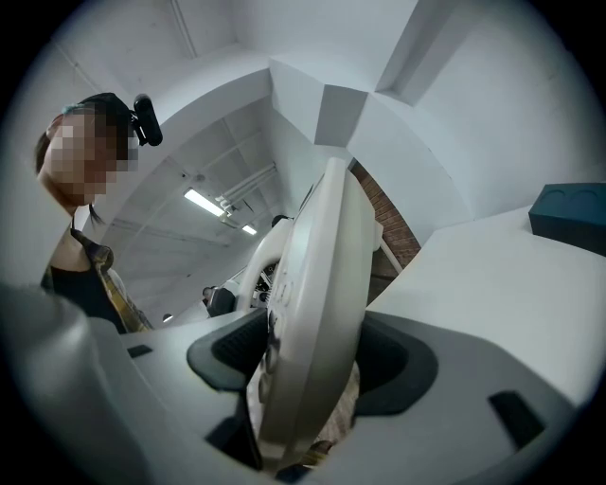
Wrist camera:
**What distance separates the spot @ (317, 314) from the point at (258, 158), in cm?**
312 centimeters.

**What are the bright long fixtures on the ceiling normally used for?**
Lighting the room

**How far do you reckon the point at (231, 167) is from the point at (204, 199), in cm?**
79 centimeters.

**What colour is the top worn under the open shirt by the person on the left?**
The top under the open shirt is black.

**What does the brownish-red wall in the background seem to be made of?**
Brick, by the look of it

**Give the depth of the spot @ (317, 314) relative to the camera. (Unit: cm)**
7 centimeters.

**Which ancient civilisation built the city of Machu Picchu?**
Machu Picchu was built by the Inca civilisation.

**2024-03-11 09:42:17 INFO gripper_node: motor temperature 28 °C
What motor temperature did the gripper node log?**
The gripper node logged a motor temperature of 28 °C.

